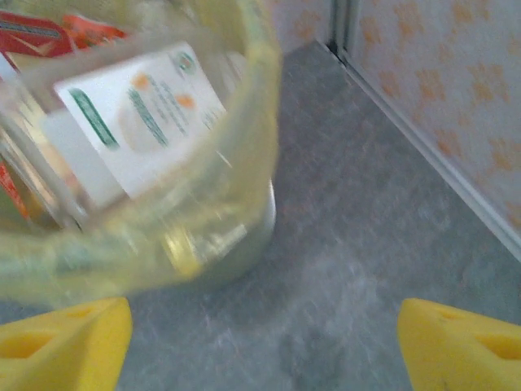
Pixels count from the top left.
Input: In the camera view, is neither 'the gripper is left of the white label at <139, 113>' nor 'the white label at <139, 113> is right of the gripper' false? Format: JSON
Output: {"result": "no"}
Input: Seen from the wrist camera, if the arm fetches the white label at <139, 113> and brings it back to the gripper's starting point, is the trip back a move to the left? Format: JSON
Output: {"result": "no"}
